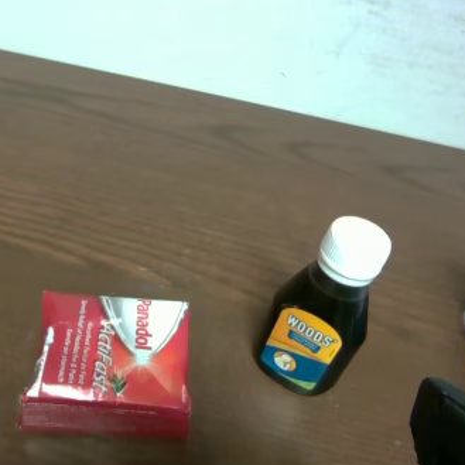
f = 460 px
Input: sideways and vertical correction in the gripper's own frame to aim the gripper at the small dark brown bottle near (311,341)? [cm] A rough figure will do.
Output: Right by 7cm, down by 8cm.
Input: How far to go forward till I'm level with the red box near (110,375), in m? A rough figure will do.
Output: 0.11m.
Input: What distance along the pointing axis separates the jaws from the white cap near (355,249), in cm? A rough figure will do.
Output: 12cm.
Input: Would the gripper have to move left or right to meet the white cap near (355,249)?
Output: Right.
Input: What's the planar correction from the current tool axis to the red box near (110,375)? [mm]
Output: Left by 37mm, down by 90mm.
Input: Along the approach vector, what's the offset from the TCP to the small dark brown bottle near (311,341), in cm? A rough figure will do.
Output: 13cm.
